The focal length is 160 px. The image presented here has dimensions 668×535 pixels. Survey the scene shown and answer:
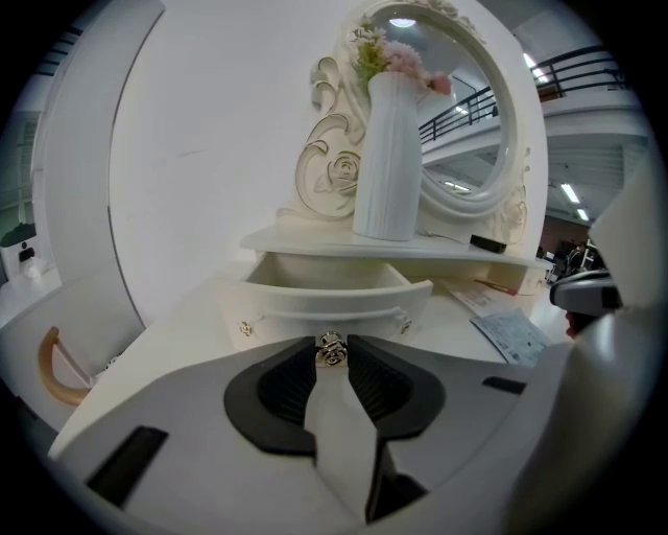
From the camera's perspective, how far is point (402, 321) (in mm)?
117

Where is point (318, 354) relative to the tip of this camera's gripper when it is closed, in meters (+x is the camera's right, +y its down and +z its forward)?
(-0.019, 0.012, -0.004)

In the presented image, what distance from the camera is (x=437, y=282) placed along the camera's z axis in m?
0.29

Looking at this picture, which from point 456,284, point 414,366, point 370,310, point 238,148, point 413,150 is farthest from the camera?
point 456,284

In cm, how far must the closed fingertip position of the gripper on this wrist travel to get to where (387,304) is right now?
4.0

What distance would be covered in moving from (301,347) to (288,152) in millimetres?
291

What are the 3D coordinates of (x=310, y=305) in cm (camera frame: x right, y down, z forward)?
(-1.5, 2.7, 10.2)

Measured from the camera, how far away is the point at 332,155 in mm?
232

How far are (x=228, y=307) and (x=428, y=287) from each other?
0.534 ft

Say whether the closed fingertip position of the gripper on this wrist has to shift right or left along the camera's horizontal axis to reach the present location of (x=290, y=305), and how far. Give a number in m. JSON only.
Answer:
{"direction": "left", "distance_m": 0.037}

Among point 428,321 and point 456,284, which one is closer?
point 428,321

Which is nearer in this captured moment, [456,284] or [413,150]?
[413,150]

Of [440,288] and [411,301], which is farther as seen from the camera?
[440,288]

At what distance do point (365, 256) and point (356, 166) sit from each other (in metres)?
0.16

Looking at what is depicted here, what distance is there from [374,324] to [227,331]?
0.493 feet

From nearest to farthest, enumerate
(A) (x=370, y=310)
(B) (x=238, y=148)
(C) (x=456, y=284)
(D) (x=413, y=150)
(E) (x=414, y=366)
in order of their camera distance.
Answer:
(E) (x=414, y=366)
(A) (x=370, y=310)
(D) (x=413, y=150)
(B) (x=238, y=148)
(C) (x=456, y=284)

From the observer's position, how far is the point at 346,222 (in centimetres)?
27.2

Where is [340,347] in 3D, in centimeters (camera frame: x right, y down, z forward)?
(0.5, 5.9, 10.4)

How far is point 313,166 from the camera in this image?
23.7 centimetres

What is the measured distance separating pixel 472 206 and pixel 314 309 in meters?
0.38

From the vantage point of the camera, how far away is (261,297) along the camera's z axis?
102mm

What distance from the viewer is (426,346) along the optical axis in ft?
0.47

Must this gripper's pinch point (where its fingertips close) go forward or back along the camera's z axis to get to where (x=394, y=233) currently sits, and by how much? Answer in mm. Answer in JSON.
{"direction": "forward", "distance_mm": 79}

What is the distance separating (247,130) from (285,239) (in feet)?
0.81

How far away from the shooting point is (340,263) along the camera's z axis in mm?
179

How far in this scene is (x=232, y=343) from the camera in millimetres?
131

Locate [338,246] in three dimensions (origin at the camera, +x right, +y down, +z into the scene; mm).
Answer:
(5, -18, 153)
